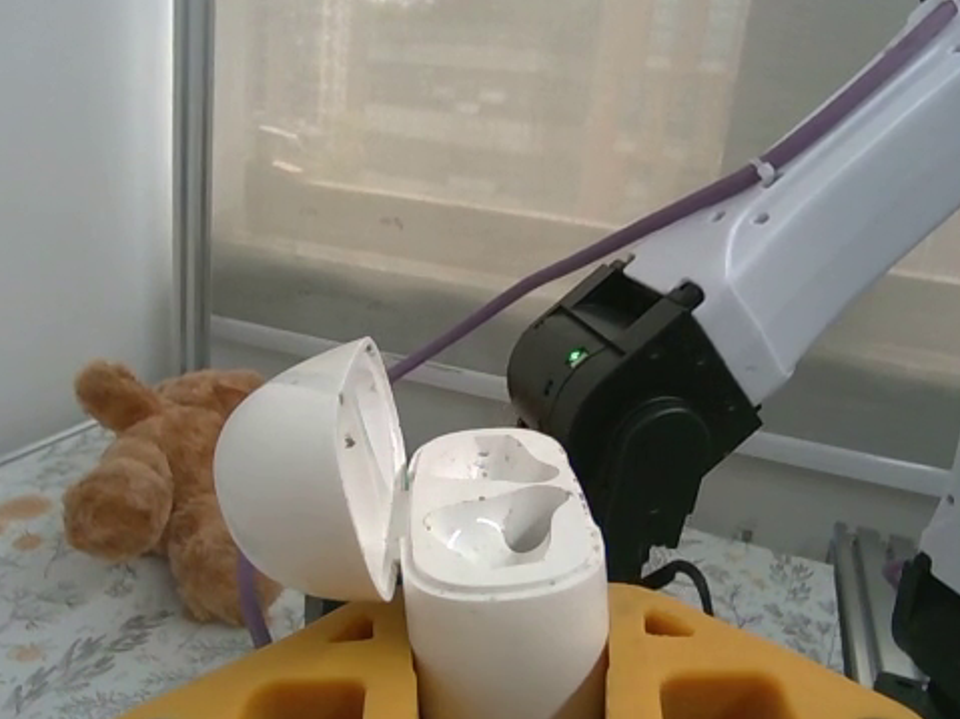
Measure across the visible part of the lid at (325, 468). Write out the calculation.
Real size ≈ 2.1 cm
Opposite edges: (215, 468), (403, 468)
Size in pixels = 403 - 215 = 188 px
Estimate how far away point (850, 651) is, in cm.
57.0
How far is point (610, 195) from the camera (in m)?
0.803
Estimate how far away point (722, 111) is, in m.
0.750
